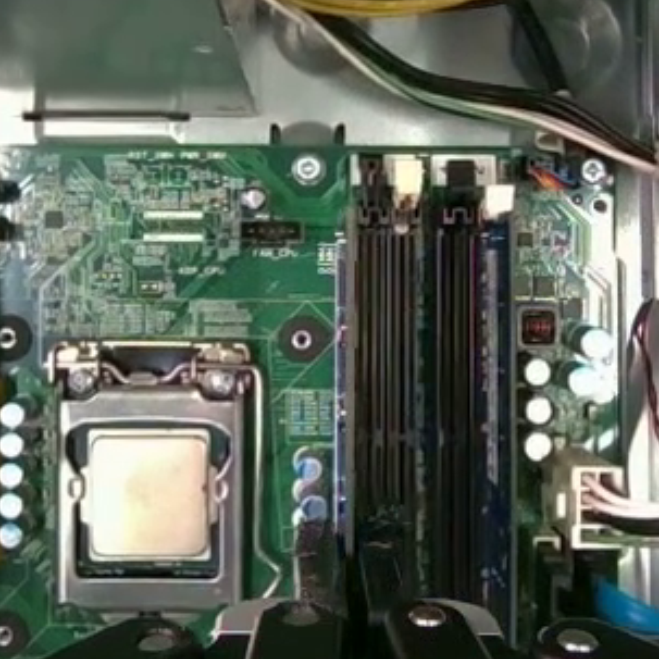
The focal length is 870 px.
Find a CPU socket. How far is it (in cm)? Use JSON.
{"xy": [151, 525], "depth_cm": 21.3}
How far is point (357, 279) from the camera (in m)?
0.217
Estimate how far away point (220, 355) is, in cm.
21.7
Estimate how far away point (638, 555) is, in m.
0.226
